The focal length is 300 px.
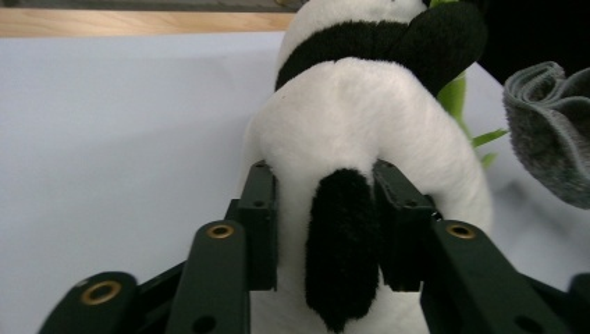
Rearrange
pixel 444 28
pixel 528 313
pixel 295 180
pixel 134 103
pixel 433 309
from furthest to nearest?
pixel 134 103 → pixel 444 28 → pixel 295 180 → pixel 433 309 → pixel 528 313

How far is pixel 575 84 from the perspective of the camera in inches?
8.61

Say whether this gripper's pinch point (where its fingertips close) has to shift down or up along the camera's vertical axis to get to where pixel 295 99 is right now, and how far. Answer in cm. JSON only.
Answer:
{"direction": "up", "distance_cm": 2.9}

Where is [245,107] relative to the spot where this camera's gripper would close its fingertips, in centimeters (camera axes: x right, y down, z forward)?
(-5.2, -5.8, 14.3)

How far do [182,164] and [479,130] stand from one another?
1.212ft

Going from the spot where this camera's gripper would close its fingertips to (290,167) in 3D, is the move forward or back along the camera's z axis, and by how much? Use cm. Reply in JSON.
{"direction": "back", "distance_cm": 2.3}

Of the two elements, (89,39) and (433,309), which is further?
(89,39)

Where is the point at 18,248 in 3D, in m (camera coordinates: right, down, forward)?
(-0.133, 0.039, 0.145)

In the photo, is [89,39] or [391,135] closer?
[391,135]

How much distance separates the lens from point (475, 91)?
454mm

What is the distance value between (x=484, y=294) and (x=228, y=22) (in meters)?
0.372

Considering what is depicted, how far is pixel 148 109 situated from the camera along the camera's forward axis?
8.61 inches

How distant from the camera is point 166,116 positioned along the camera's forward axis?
22.1 centimetres

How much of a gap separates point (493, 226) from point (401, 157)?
254 millimetres

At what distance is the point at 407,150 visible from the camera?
3.81 inches

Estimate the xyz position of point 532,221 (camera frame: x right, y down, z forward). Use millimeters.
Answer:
(250, 58, 316)

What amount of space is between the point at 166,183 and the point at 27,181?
0.070 meters

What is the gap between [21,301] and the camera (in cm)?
13.5

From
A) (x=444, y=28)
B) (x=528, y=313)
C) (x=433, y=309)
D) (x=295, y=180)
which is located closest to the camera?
(x=528, y=313)

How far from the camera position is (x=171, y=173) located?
0.647ft

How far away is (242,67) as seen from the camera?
28.5 cm

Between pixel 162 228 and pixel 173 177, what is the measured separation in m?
0.036

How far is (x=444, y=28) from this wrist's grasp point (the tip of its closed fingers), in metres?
0.087

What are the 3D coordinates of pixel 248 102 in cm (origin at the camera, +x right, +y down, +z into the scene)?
(-4.0, -5.6, 26.1)

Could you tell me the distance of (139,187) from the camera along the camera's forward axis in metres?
0.184

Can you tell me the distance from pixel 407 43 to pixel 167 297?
13.0 cm

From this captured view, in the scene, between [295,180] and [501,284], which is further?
[295,180]
